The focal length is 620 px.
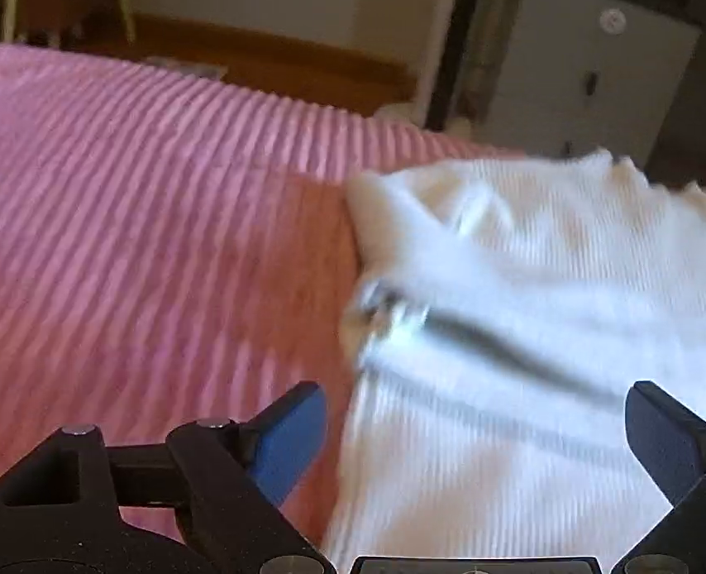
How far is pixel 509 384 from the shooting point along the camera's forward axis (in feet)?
0.927

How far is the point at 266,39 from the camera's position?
70.34 inches

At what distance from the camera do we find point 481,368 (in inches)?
11.24

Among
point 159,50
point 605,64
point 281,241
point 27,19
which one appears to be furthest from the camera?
point 159,50

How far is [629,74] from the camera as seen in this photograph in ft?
3.938

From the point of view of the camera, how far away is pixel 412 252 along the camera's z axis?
0.332m

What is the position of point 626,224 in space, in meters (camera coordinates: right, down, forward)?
(0.193, -0.043, 0.409)

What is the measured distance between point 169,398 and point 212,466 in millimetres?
180

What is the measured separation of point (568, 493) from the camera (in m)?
0.245

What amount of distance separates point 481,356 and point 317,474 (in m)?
0.098

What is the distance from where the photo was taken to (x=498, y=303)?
12.30 inches

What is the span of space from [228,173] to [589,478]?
282 mm

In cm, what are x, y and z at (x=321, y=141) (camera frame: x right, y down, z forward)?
(-2.4, -10.5, 44.6)

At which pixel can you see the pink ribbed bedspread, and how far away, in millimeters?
[58, 208], 344 millimeters

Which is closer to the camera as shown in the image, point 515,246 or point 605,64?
point 515,246

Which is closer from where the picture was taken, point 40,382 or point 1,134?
point 40,382

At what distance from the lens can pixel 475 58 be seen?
1.459 m

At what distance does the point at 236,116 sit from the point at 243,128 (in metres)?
0.018
